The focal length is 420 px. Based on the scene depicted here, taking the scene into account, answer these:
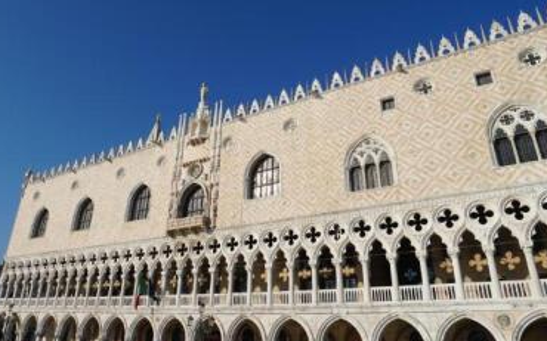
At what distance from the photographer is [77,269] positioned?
87.2ft

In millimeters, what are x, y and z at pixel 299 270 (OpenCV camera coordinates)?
(1099, 4677, 19873)

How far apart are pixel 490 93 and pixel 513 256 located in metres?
6.39

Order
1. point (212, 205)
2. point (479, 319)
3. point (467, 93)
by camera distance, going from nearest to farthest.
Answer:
1. point (479, 319)
2. point (467, 93)
3. point (212, 205)

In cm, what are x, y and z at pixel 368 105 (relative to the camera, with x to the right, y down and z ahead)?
(440, -309, 2058)

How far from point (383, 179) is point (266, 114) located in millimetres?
7816

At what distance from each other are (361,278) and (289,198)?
4818mm

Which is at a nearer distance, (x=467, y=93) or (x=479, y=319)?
(x=479, y=319)

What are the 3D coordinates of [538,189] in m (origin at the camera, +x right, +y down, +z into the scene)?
(8.98, 0.65, 15.72)

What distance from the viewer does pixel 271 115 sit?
76.8 feet

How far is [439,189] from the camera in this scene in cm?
1727

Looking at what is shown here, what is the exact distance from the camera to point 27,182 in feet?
111

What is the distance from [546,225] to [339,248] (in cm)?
709

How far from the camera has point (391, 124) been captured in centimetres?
1959

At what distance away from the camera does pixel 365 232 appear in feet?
59.0

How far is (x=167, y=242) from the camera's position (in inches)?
916

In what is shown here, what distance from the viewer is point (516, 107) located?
1734 centimetres

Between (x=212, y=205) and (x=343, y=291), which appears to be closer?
(x=343, y=291)

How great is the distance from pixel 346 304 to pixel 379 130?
7.80m

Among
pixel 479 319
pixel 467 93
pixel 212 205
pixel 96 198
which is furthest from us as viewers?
pixel 96 198

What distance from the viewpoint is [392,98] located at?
66.1 ft

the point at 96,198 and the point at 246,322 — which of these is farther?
the point at 96,198

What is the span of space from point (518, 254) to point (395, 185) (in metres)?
4.78
